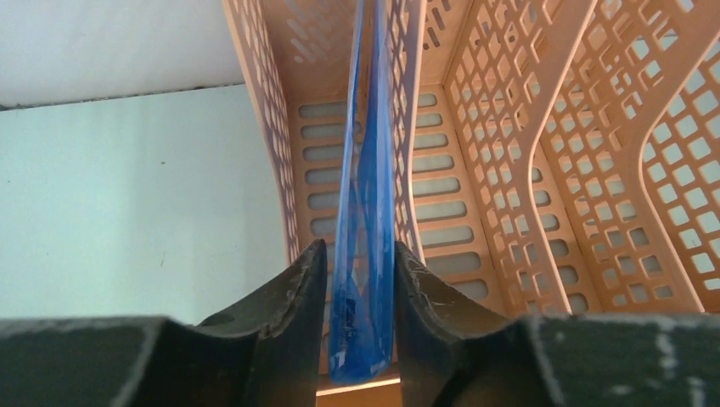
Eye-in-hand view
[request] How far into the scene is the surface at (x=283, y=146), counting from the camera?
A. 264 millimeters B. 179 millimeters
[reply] A
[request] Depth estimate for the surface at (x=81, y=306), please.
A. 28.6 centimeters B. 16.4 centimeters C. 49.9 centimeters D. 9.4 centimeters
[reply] A
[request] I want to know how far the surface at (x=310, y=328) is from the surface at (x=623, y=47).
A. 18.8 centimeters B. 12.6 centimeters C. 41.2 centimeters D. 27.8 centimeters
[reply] D
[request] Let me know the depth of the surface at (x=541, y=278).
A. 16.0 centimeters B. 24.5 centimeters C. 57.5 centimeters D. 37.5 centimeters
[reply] B
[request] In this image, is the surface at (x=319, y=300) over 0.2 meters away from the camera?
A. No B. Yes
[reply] A
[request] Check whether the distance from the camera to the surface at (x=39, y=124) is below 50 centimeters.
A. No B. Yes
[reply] B
